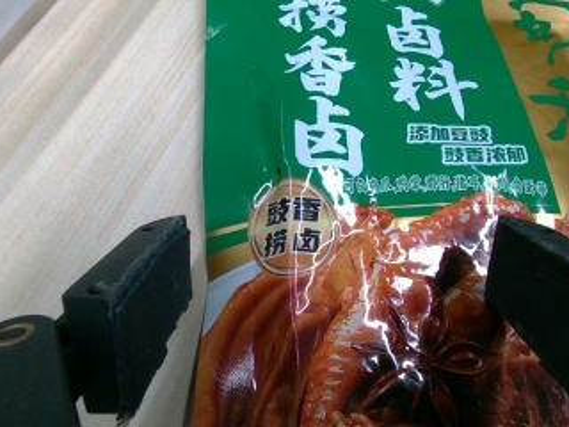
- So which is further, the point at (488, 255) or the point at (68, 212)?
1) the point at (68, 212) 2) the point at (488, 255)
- 1) the point at (68, 212)
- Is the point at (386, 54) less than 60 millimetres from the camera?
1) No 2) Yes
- 1) No
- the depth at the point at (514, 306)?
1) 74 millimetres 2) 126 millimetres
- 1) 74 millimetres
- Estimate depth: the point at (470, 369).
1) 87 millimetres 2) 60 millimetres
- 1) 87 millimetres
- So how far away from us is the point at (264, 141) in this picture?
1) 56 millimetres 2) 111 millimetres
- 2) 111 millimetres
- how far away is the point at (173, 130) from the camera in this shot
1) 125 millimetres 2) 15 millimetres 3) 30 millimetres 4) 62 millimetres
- 1) 125 millimetres
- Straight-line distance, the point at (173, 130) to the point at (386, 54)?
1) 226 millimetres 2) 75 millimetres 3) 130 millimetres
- 2) 75 millimetres
